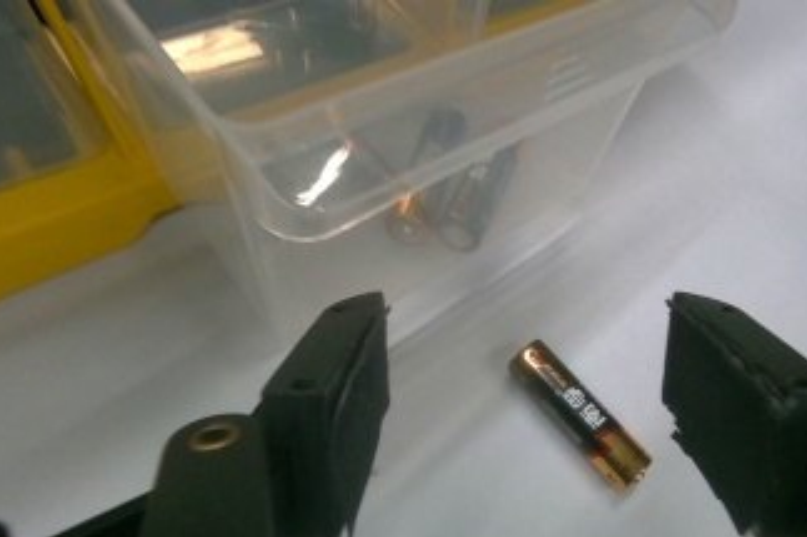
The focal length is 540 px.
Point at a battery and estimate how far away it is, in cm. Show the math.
Position in the image: (568, 403)
Edge pixels: (519, 352), (639, 479)
Size in pixels = √((639 − 519)² + (479 − 352)²) = 175 px
Physical size ≈ 4.9 cm
Depth = focal length × physical size / size in pixels = 540 × 4.9 / 175 = 15.1 cm
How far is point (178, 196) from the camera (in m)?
0.162
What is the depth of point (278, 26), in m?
0.218
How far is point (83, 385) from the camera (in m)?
0.148
